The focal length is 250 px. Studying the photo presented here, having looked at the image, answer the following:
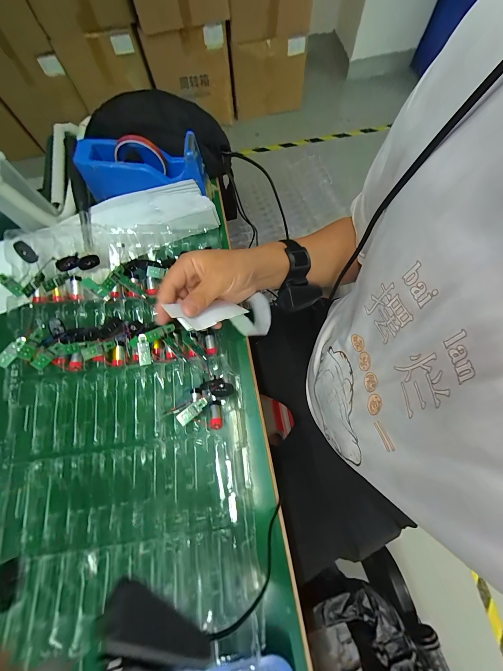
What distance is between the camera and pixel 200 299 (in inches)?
10.18

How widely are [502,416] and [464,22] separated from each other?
0.867 ft

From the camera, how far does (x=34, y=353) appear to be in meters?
0.352

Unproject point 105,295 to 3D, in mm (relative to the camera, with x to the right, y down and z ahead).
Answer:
(-215, -59, 373)

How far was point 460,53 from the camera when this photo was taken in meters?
0.181

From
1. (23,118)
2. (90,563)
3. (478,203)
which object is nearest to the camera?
(478,203)

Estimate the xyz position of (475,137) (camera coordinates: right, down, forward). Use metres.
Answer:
(0.144, -0.127, 0.163)

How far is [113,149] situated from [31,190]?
0.478 ft

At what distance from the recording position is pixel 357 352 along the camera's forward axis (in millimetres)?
301

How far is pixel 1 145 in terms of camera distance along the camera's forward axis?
136.1 centimetres

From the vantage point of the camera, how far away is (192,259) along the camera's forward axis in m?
0.276

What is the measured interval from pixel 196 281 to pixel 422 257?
0.719ft

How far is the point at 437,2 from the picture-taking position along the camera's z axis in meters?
1.583

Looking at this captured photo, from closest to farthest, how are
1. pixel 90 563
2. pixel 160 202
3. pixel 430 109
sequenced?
pixel 430 109 → pixel 90 563 → pixel 160 202

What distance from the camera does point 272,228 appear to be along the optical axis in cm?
77.0

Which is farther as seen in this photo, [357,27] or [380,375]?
[357,27]

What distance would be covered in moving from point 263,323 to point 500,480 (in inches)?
12.88

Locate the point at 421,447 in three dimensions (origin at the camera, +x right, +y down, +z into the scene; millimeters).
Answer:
(138, 91, 205)

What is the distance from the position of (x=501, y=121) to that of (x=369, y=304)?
15.0 centimetres

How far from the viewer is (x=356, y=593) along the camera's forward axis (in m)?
0.455

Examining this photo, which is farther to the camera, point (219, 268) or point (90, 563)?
point (90, 563)

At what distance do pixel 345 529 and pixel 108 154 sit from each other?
0.767 m

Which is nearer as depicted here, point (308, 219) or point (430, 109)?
point (430, 109)
